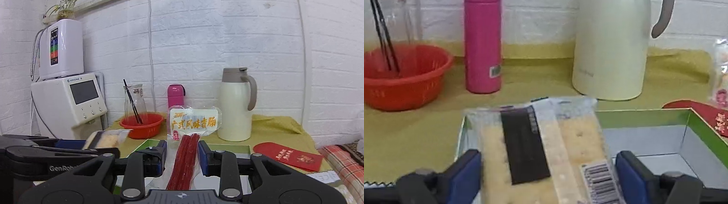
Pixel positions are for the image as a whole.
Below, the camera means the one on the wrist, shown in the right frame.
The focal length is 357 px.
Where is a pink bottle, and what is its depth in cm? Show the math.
Position in the image: (482, 33)
Edges: (463, 33), (501, 33)
Apparent size = 501 - 463 = 38 px
True size ~ 6.3 cm
Distance from the camera = focal length * true size / apparent size = 357 * 6.3 / 38 = 59.2 cm
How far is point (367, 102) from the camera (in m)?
0.504
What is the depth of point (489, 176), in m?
0.134
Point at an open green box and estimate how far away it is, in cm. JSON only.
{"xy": [712, 135], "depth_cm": 37.8}
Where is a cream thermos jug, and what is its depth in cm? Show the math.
Position in the image: (616, 30)
Edges: (577, 14), (662, 33)
Apparent size = sqrt((662 - 577)**2 + (33 - 14)**2) = 87 px
True size ~ 14.9 cm
Distance from the camera = focal length * true size / apparent size = 357 * 14.9 / 87 = 61.1 cm
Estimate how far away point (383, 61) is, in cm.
52.2
